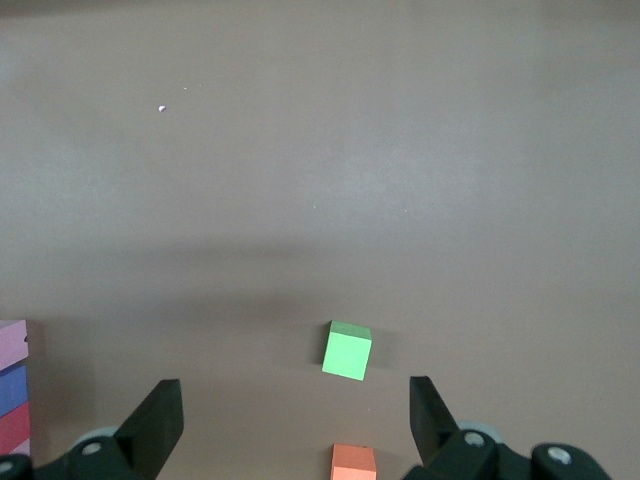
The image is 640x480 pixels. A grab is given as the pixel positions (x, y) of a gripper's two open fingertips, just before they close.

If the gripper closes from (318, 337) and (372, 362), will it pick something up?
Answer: Yes

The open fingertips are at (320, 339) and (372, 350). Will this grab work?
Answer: Yes

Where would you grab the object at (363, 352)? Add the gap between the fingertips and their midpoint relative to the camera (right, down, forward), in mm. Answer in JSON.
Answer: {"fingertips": [[319, 342], [372, 353]], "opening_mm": 80, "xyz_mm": [35, 158, 574]}

